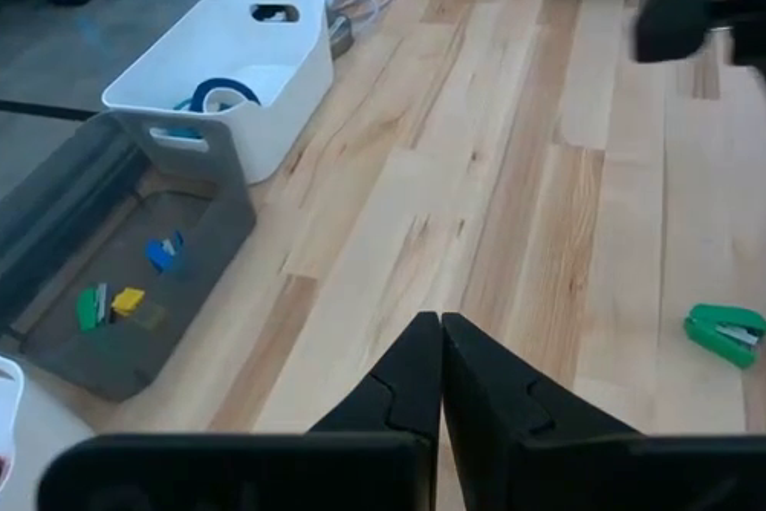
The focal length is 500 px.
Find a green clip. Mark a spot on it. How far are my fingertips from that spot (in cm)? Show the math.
Where the fingertips would meet: at (442, 333), depth ≈ 11.0 cm
Green clip: at (727, 328), depth ≈ 28.0 cm
Forward = object depth − fingertip depth = 28.0 − 11.0 = 17.0 cm
Right of the fingertips ≈ 17.9 cm
Down from the fingertips ≈ 2.7 cm
Straight-line distance = √(forward² + right² + down²) = √(17.0² + 17.9² + 2.7²) = 24.8 cm
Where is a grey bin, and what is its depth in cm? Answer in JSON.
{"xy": [120, 190], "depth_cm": 42.9}
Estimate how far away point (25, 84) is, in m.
2.446
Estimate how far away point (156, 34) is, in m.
2.604
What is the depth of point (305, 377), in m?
0.313
